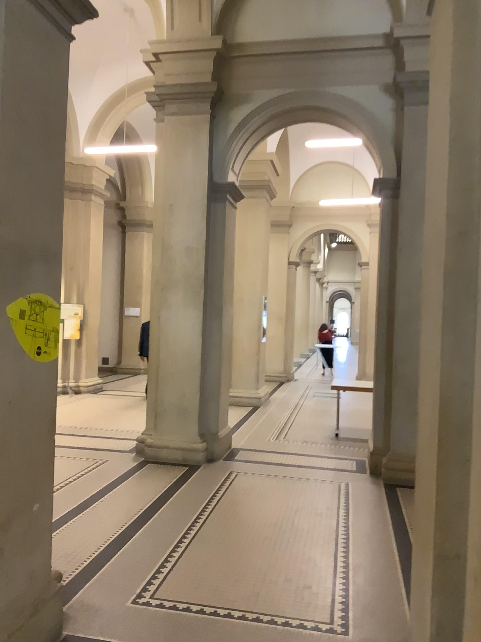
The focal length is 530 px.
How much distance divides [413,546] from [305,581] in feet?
4.82

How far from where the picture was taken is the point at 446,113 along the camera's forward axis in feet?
6.07

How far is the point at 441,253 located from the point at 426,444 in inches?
26.5

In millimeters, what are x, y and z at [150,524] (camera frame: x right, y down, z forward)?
(-697, 1640, 4176)

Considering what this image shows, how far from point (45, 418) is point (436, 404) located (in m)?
1.76

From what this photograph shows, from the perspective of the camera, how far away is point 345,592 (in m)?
3.27

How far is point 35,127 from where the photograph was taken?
7.92 feet

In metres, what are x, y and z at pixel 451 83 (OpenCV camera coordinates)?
(0.73, -0.80, 1.85)

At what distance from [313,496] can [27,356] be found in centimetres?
336

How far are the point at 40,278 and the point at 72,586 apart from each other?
1948 millimetres

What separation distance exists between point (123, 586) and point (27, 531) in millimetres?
1029

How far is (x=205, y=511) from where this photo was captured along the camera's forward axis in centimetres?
446

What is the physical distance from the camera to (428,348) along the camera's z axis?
6.15 feet

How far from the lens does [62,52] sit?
259 centimetres

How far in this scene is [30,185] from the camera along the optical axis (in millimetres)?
2379

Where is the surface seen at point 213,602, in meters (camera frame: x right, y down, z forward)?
(-0.15, 1.66, 3.09)

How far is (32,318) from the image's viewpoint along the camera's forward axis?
239 centimetres

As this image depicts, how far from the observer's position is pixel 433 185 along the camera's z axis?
1.88m
